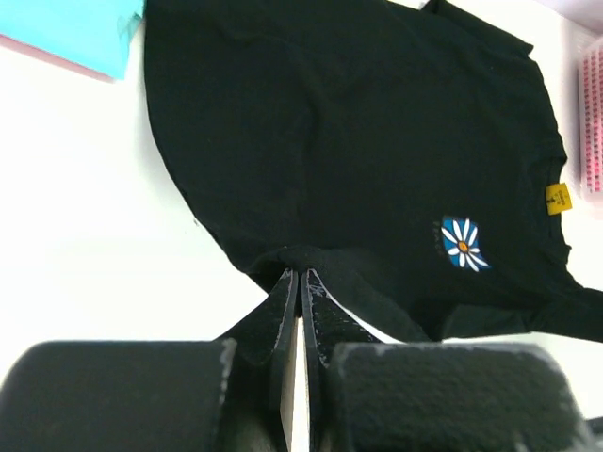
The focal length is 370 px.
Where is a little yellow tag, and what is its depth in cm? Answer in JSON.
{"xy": [558, 193], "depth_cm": 57.8}
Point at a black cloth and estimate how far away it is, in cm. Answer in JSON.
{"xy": [330, 132], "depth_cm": 41.8}
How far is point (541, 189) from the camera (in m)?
0.580
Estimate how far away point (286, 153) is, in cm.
39.4
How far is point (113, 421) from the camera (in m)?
0.030
